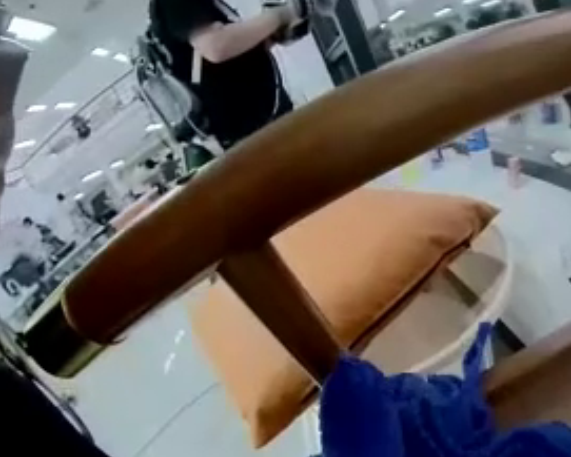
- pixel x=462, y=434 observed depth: 8 cm
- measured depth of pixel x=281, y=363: 37 cm
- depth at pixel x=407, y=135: 8 cm
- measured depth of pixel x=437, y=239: 45 cm
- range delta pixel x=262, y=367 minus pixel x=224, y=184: 30 cm
